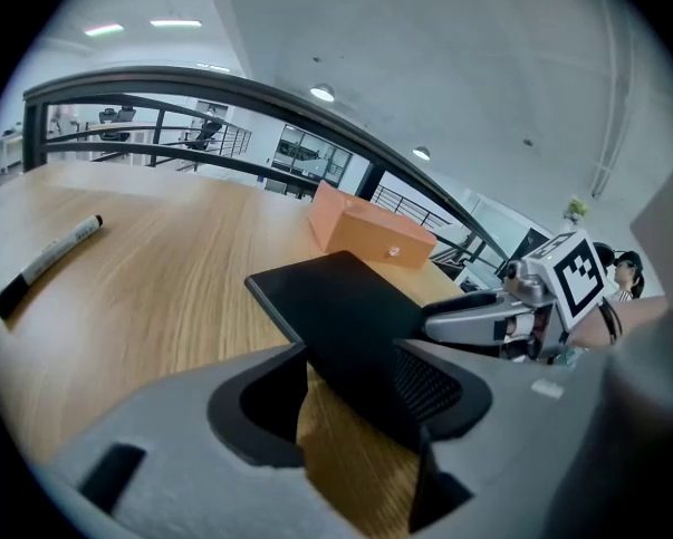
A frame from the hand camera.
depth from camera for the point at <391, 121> Roughly 387 cm
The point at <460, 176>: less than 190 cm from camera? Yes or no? No
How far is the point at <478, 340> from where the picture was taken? Roughly 12 cm
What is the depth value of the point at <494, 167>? Roughly 276 cm
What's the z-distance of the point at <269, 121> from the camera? Roughly 454 cm
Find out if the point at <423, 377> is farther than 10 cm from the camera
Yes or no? No
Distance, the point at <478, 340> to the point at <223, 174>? Roughly 417 cm
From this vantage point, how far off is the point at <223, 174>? Roughly 284 cm
